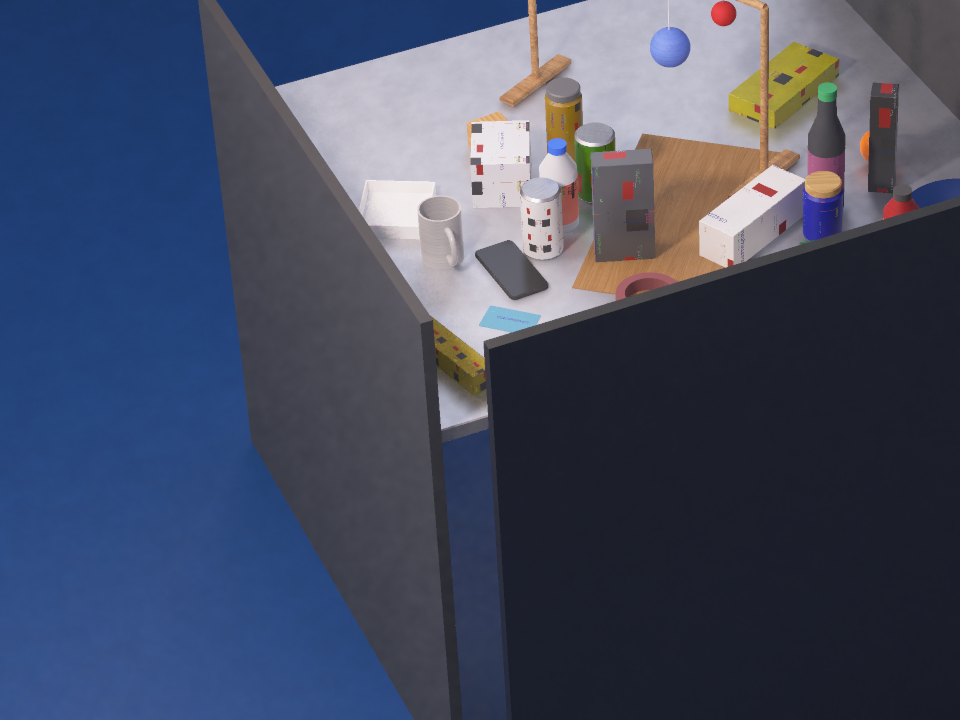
the spot at pixel (192, 513) depth from viewpoint (cm): 623
the spot at pixel (12, 369) camera range (cm): 658
the tray at (394, 207) z distance from camera (cm): 562
the ball at (670, 47) distance to camera (cm): 558
